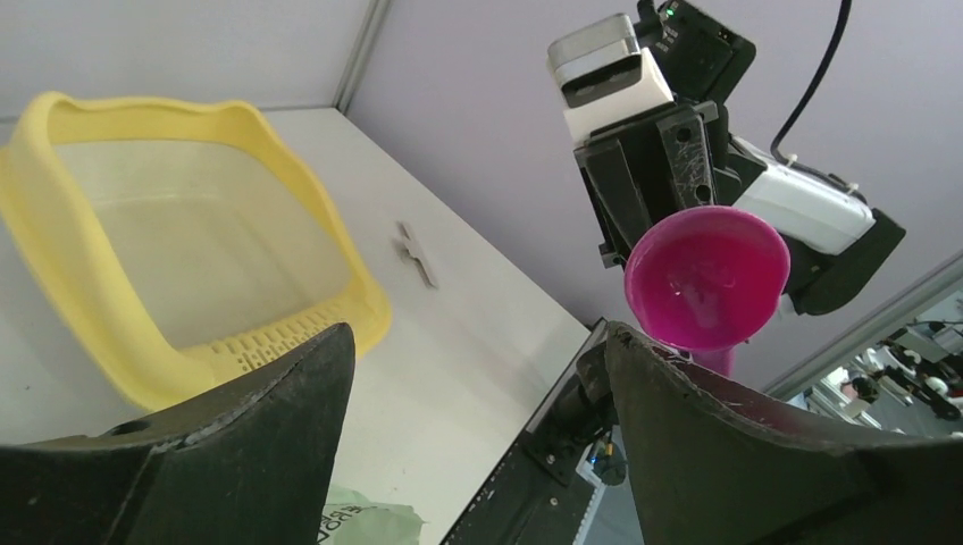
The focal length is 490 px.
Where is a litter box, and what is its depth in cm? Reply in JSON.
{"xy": [178, 232], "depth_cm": 59.2}
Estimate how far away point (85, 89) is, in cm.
65.3
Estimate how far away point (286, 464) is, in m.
0.097
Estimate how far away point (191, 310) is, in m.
0.527
